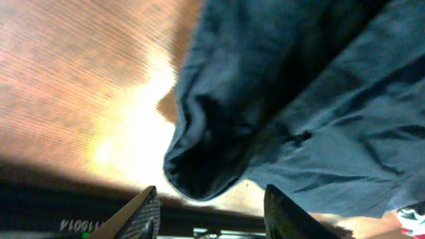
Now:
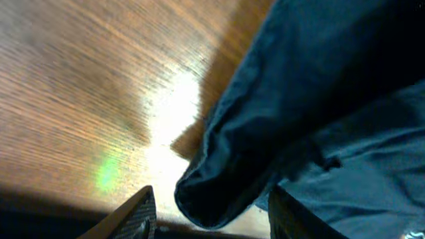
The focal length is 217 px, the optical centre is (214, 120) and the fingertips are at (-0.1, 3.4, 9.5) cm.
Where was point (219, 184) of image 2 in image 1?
[201, 152]
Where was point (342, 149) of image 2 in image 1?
[308, 122]
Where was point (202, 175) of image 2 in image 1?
[185, 145]
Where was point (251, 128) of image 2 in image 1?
[217, 92]
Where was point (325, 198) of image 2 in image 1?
[302, 166]
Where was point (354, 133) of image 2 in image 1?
[314, 105]
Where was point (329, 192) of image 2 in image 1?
[305, 159]
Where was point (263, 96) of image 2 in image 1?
[221, 60]
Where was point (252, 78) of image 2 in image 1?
[210, 42]
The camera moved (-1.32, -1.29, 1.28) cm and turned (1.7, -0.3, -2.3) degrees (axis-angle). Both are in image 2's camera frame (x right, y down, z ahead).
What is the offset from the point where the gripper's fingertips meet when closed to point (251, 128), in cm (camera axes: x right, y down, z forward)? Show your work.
Match in image 1: (217, 92)
Lens distortion: small
Corrected for the turn = (217, 92) rotated by (-1.7, 0.3, 2.3) degrees = (219, 99)
Shift in x = 219 - 251 = -32 px
Pixels from centre = 219 - 214 = 5 px
Depth = (focal length * move right - pixels from centre * move ahead) / shift = (217 * (-1.32) - 5 * 1.28) / (-32) = (-286.44 - 6.4) / (-32) = -292.84 / (-32) = 9.2 cm
Right of the camera = (x - centre x) * depth / focal length = (251 - 214) * 9.2 / 217 = 1.6 cm
Down from the camera = (y - centre y) * depth / focal length = (128 - 120) * 9.2 / 217 = 0.3 cm
From the fingertips = (right, down, depth) - fingertips = (1.6, 0.3, 9.2) - (-0.1, 3.4, 9.5) = (1.7, -3.1, -0.3) cm
Would the fingertips close on that exact spot? no
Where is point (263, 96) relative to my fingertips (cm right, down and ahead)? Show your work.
Match in image 1: (221, 60)
Lens distortion: small
Corrected for the turn = (221, 60) rotated by (-1.7, 0.3, 2.3) degrees = (224, 67)
Shift in x = 224 - 263 = -39 px
Pixels from centre = 224 - 214 = 10 px
Depth = (focal length * move right - pixels from centre * move ahead) / shift = (217 * (-1.32) - 10 * 1.28) / (-39) = (-286.44 - 12.8) / (-39) = -299.24 / (-39) = 7.7 cm
Right of the camera = (x - centre x) * depth / focal length = (263 - 214) * 7.7 / 217 = 1.7 cm
Down from the camera = (y - centre y) * depth / focal length = (96 - 120) * 7.7 / 217 = -0.9 cm
From the fingertips = (right, down, depth) - fingertips = (1.7, -0.9, 7.7) - (-0.1, 3.4, 9.5) = (1.8, -4.3, -1.8) cm
Would the fingertips close on that exact spot? no
